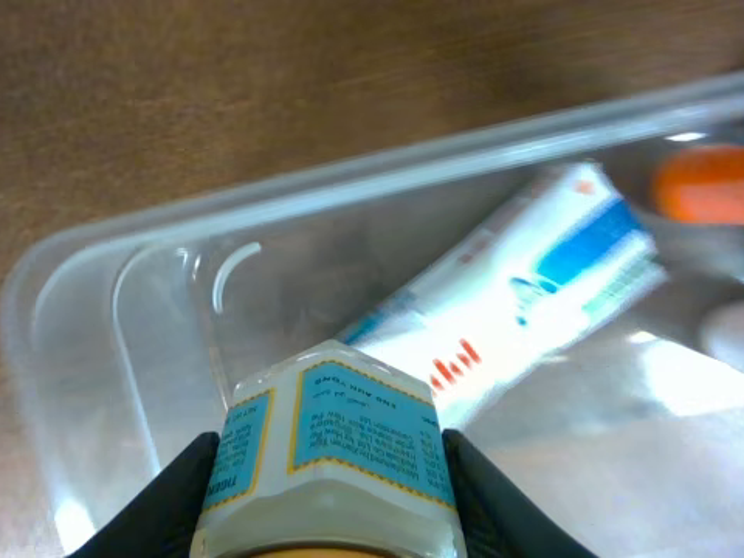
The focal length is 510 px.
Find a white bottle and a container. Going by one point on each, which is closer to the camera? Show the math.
White bottle: pixel (330, 479), depth: about 7.1 cm
Container: pixel (169, 296), depth: about 19.9 cm
Depths: 7.1 < 19.9
Answer: white bottle
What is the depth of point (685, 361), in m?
0.21
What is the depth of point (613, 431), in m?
0.21
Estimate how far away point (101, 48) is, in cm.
18.4
